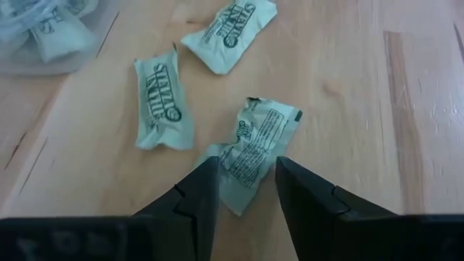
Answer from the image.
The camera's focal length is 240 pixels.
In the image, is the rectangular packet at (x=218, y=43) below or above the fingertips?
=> The rectangular packet at (x=218, y=43) appears above the fingertips in the image.
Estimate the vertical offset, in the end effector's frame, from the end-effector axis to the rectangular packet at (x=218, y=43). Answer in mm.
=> You'd move 54 mm up.
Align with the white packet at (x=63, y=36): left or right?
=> Looks like left.
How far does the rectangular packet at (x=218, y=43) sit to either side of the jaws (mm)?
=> 17 mm left, more or less.
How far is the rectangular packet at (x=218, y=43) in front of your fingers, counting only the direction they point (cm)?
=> I'd say 4.3 cm.
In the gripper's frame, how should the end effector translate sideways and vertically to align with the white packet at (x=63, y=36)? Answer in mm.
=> Move 98 mm left and 58 mm up.
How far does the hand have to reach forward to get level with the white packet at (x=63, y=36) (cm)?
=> Something like 3.6 cm.
